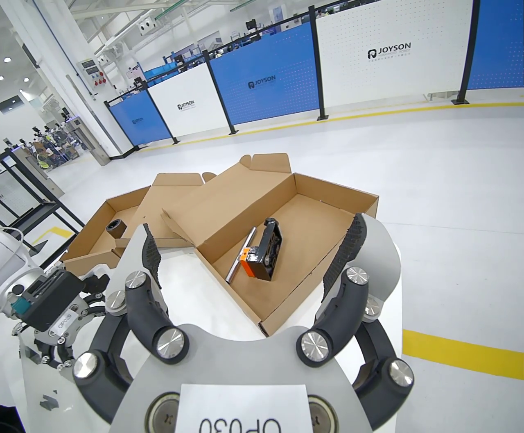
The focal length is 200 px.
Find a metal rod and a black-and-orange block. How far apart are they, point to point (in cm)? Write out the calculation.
Metal rod: at (233, 269), depth ≈ 41.6 cm
Black-and-orange block: at (265, 250), depth ≈ 36.2 cm
Gap in the image plane ≈ 8.0 cm
Depth gap = 41.6 - 36.2 = 5.4 cm
Distance = √(gap in the image plane² + depth gap²) = √(8.0² + 5.4²) = 9.7 cm
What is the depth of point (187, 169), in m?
2.678
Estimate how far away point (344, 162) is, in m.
1.686
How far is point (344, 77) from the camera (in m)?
2.117
